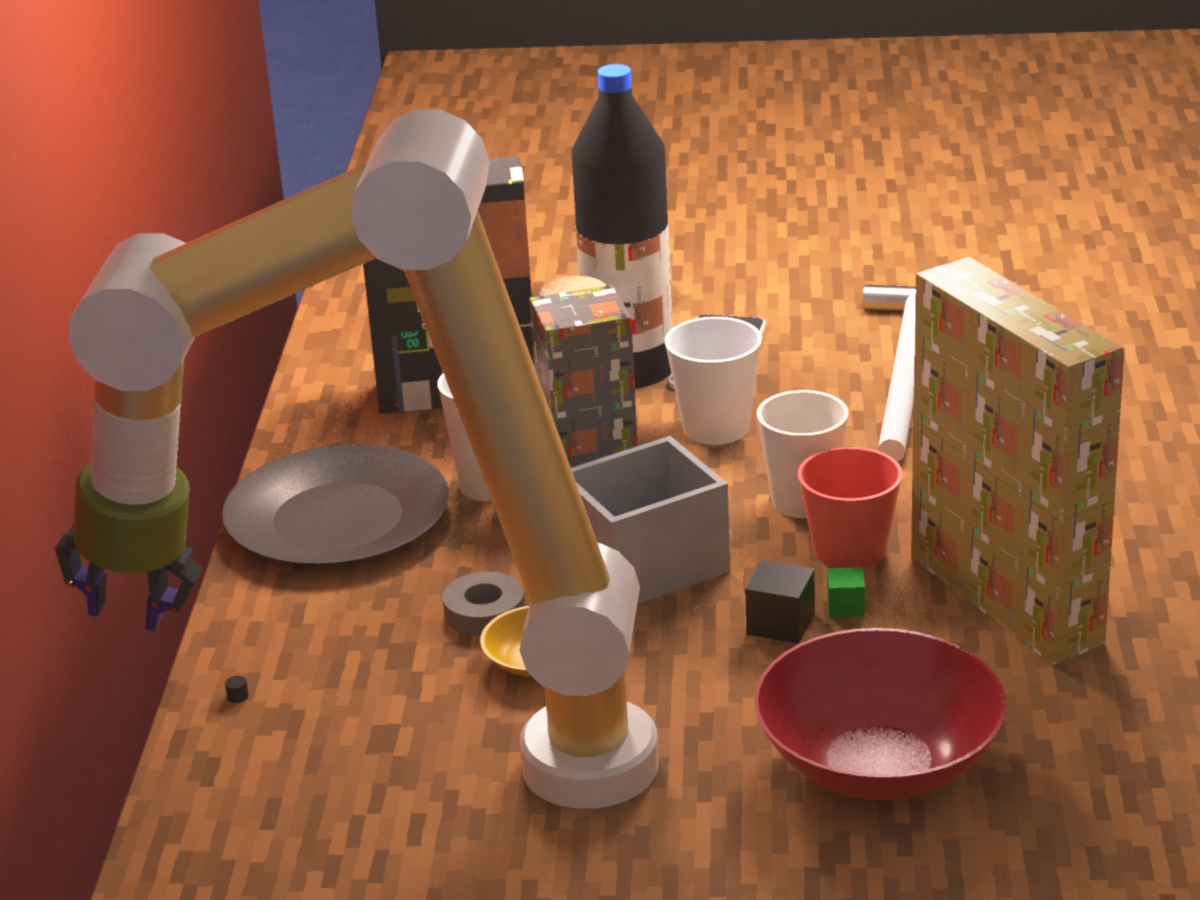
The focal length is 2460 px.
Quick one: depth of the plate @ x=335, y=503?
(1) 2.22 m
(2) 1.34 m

1

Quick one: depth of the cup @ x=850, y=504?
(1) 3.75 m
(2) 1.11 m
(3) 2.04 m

3

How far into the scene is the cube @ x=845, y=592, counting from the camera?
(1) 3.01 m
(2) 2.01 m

2

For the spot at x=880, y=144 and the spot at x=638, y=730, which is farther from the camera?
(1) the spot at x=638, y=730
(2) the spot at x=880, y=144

2

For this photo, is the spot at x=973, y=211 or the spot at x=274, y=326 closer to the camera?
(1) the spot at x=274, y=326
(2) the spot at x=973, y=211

2

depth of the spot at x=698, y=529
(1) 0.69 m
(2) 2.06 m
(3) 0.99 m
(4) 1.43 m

2

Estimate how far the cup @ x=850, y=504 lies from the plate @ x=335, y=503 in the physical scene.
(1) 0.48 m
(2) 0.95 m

1

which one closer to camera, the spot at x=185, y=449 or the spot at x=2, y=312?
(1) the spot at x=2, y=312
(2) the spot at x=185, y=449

1

